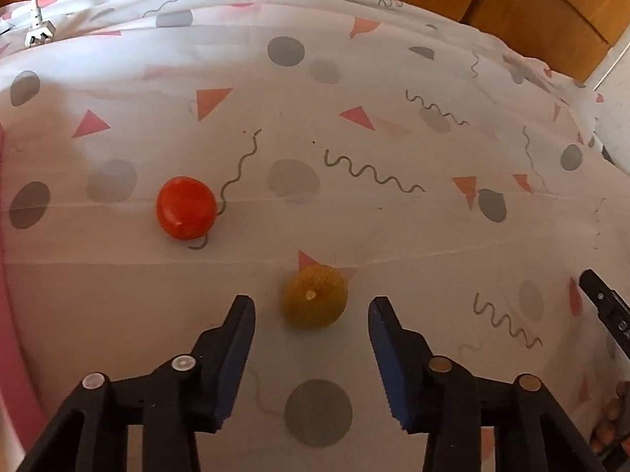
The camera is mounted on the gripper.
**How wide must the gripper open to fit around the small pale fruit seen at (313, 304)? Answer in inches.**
1

